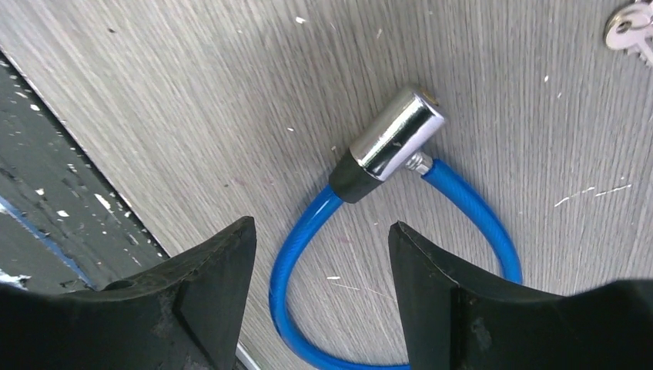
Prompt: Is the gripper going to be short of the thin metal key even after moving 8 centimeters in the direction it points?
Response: no

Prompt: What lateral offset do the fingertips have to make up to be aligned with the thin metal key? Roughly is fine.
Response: right 13 centimeters

